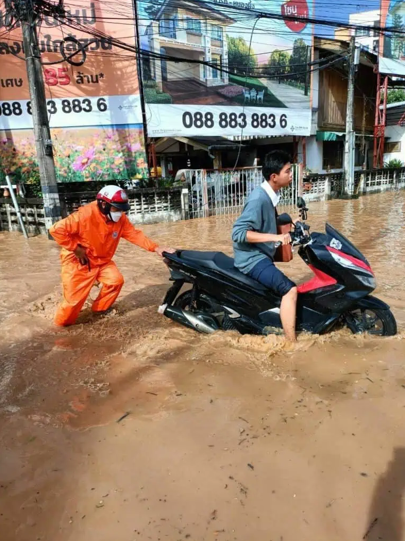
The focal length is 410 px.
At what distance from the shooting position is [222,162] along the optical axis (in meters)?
17.8

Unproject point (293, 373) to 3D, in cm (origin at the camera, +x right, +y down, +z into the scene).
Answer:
(65, 74, 291)

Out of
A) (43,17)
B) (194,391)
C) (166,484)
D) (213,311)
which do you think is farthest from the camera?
(43,17)

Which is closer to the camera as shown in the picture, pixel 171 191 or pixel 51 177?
pixel 51 177

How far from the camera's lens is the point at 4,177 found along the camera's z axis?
39.4 ft

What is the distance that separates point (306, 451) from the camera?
2.14 meters

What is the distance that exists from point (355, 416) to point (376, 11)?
22.6 metres

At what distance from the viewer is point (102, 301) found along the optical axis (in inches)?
162

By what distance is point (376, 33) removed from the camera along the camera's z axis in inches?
741

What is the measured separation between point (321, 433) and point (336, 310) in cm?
113

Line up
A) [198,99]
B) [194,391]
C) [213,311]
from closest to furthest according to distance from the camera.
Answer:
1. [194,391]
2. [213,311]
3. [198,99]

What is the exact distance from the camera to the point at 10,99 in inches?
465

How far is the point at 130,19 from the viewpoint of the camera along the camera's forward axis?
12012 mm

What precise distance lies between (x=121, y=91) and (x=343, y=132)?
11.4 meters

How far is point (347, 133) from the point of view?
15804 mm

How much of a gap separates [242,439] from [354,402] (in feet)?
2.60

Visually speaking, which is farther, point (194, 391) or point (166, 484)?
point (194, 391)

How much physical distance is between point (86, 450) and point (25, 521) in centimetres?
47

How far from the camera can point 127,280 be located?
18.7 ft

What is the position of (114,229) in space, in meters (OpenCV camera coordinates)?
(-0.85, -0.39, 3.91)

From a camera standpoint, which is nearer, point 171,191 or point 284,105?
point 171,191

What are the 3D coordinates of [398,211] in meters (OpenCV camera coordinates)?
(5.73, -1.73, 11.89)

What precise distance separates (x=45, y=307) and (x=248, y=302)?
2.50m
